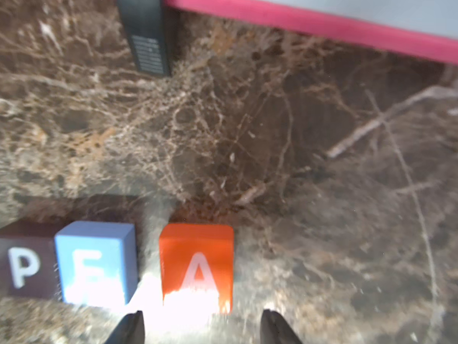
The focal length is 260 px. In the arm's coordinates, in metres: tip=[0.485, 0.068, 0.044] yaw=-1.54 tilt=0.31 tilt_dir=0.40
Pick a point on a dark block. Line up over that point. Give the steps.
Dark block: at (24, 248)
Spot straight below the gripper: (203, 308)
Error right in the picture ~ -0.077 m
Error up in the picture ~ 0.019 m
Picture right, in the arm's axes = (cos(yaw), sin(yaw)) = (cos(-1.54), sin(-1.54)) = (0.031, -1.000)
Picture up, in the arm's axes = (-sin(yaw), cos(yaw)) = (1.000, 0.031)
Move = error right * picture right + error up * picture up = -0.077 * (0.031, -1.000) + 0.019 * (1.000, 0.031) = (0.017, 0.078) m
New position = tip + move = (0.485, 0.068) + (0.017, 0.078) = (0.502, 0.146) m
Length of the move = sqrt(0.017**2 + 0.078**2) = 0.080 m
Lined up to begin with (within 0.02 m)? 0.080 >= 0.02, so no
